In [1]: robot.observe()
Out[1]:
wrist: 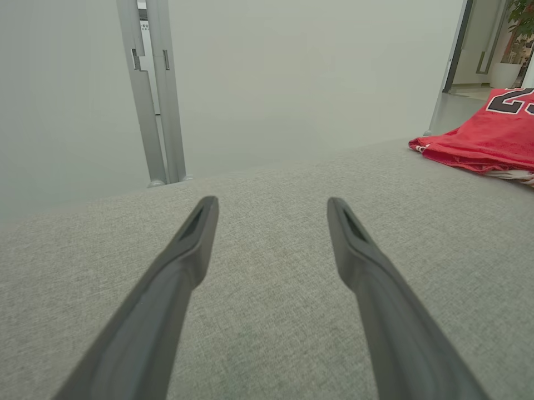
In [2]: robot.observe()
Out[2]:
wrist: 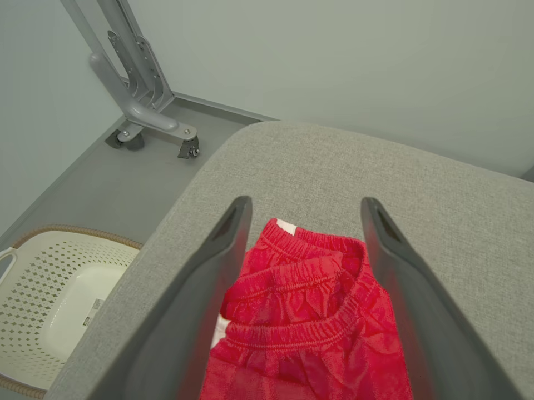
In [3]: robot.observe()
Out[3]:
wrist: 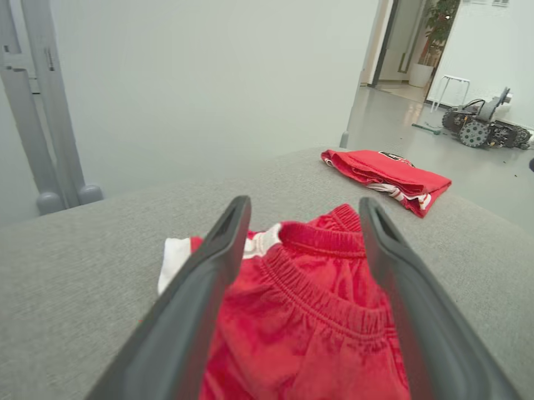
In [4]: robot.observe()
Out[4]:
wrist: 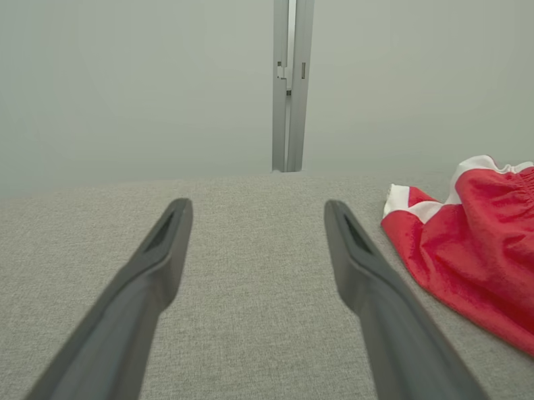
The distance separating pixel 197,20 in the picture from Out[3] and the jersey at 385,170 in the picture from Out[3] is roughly 496mm.
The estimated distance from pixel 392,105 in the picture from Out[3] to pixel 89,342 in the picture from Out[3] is 3307mm.
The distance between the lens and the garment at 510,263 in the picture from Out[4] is 247mm.
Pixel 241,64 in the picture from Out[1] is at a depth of 576mm.
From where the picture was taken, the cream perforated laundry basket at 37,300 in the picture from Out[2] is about 599mm away.
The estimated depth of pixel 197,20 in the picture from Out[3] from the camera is 571mm.
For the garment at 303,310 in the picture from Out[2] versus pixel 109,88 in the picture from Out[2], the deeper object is pixel 109,88 in the picture from Out[2].
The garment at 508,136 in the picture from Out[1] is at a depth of 345mm.
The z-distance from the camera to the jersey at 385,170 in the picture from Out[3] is 443mm.
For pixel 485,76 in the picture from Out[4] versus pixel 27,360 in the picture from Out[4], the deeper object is pixel 485,76 in the picture from Out[4].
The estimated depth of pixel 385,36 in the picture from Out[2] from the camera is 446mm.
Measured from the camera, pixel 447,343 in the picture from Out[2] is 55mm away.
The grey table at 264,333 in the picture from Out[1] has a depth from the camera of 142mm.
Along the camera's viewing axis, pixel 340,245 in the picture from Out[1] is 93mm out.
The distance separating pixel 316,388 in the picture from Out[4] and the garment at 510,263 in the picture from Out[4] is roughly 167mm.
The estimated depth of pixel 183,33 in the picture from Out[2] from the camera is 651mm.
